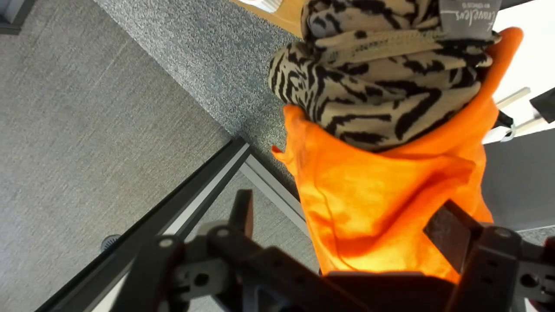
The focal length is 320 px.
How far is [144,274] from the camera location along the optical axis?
0.303 ft

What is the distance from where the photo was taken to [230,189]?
152.1cm

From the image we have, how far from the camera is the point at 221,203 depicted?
1.551 meters

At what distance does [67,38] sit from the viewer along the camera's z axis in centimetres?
139.0

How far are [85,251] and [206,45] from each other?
1.306m

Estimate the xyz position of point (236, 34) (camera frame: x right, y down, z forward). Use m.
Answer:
(-0.171, -0.497, 1.288)

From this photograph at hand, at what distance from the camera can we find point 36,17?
4.533ft

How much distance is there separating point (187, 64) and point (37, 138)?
2.854ft

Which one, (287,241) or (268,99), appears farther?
(287,241)

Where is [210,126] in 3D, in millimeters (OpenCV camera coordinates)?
(-307, -139, 1431)

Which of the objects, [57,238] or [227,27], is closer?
[227,27]

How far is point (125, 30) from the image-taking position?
4.411 feet

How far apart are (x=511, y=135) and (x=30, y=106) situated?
1855 mm

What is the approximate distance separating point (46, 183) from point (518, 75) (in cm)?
195.2

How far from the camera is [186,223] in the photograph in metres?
0.719

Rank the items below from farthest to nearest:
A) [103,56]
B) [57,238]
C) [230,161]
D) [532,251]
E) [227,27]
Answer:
1. [57,238]
2. [103,56]
3. [227,27]
4. [230,161]
5. [532,251]

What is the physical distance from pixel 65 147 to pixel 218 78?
0.858 metres

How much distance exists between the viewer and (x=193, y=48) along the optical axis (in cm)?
132.9

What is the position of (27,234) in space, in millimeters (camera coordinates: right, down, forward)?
(-1380, 425, 1753)

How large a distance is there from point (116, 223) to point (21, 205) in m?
0.538

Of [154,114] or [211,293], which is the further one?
[154,114]

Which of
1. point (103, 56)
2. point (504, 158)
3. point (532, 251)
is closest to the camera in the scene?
point (532, 251)

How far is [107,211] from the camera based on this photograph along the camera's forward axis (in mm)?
1641
